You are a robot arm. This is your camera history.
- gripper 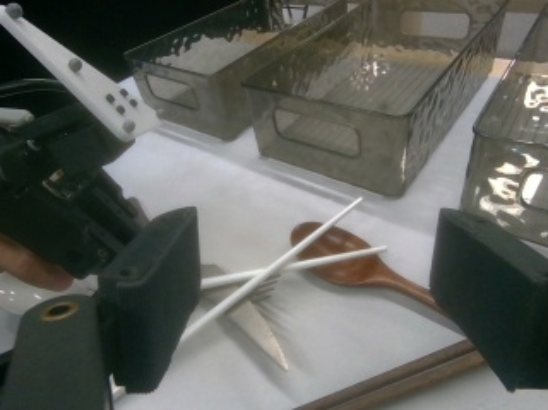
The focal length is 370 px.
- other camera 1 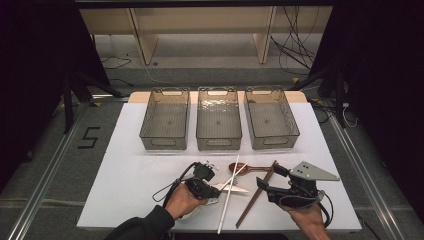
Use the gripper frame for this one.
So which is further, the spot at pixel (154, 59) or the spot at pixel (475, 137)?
The spot at pixel (154, 59), it's more distant.

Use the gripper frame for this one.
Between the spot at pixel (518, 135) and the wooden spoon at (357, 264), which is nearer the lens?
Should be the wooden spoon at (357, 264).

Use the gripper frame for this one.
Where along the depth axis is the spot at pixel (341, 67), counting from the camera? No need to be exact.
About 45 cm from the camera.

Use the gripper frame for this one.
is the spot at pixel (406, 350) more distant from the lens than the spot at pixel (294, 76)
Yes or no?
no

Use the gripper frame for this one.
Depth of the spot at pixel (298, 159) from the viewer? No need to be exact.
Estimated at 34 cm.

